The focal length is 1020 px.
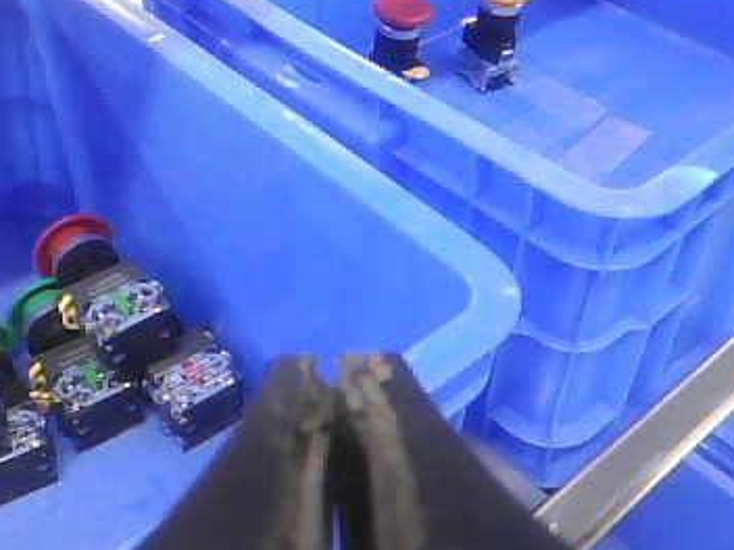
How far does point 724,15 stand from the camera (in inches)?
28.81

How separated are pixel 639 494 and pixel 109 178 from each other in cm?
28.3

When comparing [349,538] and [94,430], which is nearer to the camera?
[349,538]

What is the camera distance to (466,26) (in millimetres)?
690

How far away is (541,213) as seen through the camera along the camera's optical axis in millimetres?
373

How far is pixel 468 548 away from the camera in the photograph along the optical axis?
75 mm

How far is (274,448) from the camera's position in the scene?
0.090 m

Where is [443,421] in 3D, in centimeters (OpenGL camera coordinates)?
(0.7, -1.4, -9.7)

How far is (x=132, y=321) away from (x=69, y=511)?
0.081m

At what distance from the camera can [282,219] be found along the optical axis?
1.287 feet

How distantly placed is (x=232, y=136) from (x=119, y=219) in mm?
130

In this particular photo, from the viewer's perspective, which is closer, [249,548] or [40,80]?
[249,548]

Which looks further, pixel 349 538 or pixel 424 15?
pixel 424 15

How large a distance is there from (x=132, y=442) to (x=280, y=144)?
0.536 ft

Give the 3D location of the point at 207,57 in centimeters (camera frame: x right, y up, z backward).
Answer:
(-6.4, 8.7, -40.5)

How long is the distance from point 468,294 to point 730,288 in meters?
0.211

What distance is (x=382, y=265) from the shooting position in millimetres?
357

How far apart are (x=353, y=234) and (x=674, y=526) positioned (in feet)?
2.600

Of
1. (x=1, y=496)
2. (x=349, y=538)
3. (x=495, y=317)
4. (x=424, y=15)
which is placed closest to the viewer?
(x=349, y=538)

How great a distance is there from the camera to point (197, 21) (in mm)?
479

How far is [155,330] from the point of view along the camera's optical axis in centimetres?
43.9

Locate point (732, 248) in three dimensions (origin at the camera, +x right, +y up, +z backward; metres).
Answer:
(0.159, 0.012, -0.456)

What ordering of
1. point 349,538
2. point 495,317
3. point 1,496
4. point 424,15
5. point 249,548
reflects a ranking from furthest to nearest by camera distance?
point 424,15 > point 1,496 > point 495,317 > point 349,538 > point 249,548
